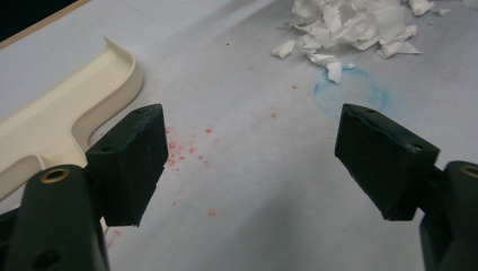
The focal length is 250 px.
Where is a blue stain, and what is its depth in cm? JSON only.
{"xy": [359, 90], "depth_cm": 16.3}
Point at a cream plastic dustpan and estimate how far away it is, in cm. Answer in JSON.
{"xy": [46, 130], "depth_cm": 20.6}
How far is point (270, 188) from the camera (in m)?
0.137
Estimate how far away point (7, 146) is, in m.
0.204
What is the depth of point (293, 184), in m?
0.136
